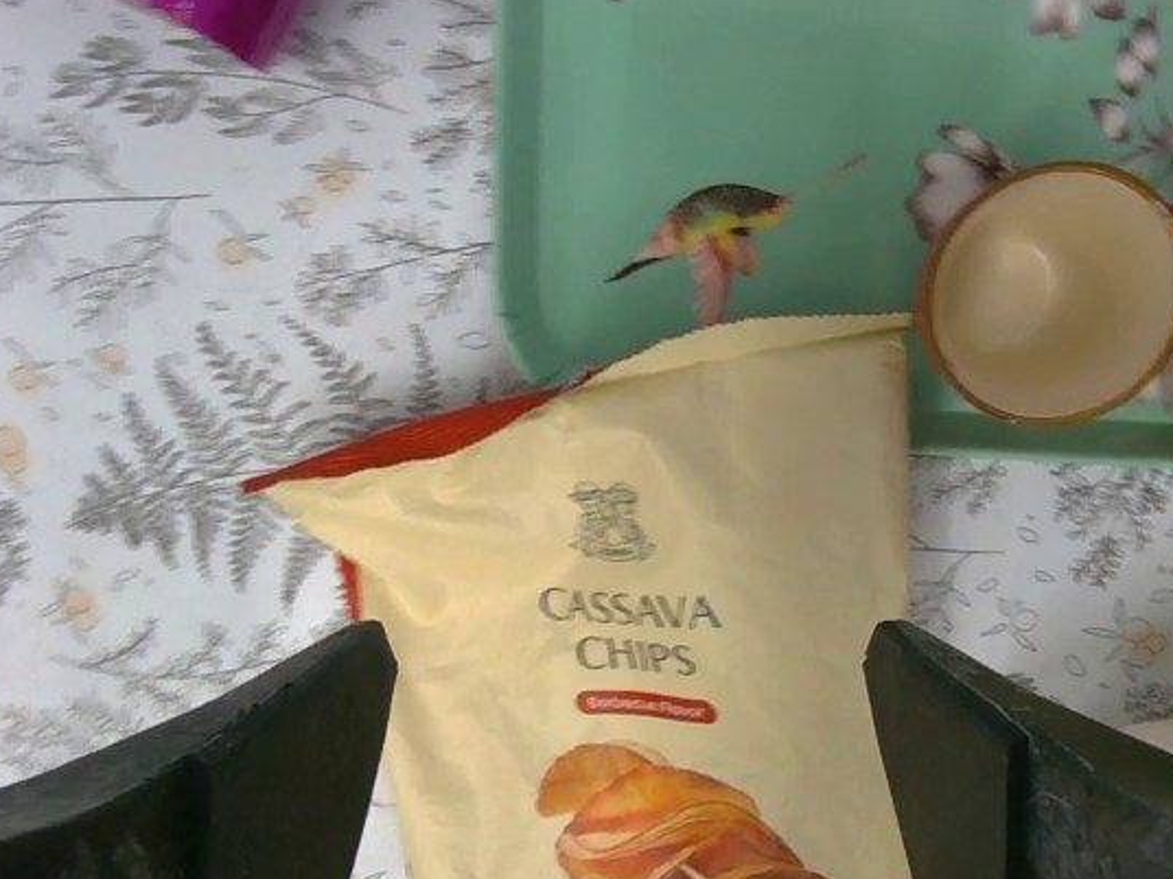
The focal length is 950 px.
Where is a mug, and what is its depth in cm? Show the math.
Location: (1051, 307)
Opposite edges: (1045, 422), (1107, 167)
Size in the image = sqrt((1107 - 1045)^2 + (422 - 167)^2) = 262 px
True size ≈ 6.2 cm
Distance = focal length * true size / size in the image = 950 * 6.2 / 262 = 22.5 cm
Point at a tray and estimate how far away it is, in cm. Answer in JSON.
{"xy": [672, 88], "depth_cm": 27.9}
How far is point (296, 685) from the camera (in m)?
0.11
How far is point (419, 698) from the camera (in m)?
0.33
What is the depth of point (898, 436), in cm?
26.7
